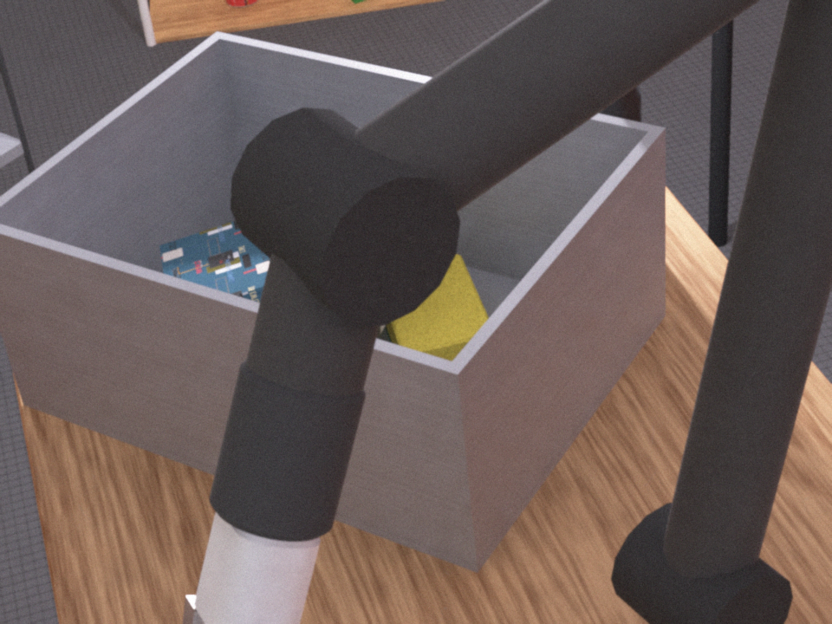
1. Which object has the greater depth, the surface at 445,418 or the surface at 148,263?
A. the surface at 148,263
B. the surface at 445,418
A
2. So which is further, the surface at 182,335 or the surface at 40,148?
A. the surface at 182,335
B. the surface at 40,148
B
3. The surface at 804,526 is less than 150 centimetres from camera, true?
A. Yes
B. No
A
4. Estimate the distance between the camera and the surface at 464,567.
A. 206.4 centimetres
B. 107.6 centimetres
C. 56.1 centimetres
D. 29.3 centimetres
B
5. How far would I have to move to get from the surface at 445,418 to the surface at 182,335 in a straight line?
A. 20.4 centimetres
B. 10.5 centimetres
A
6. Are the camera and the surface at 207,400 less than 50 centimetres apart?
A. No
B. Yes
A
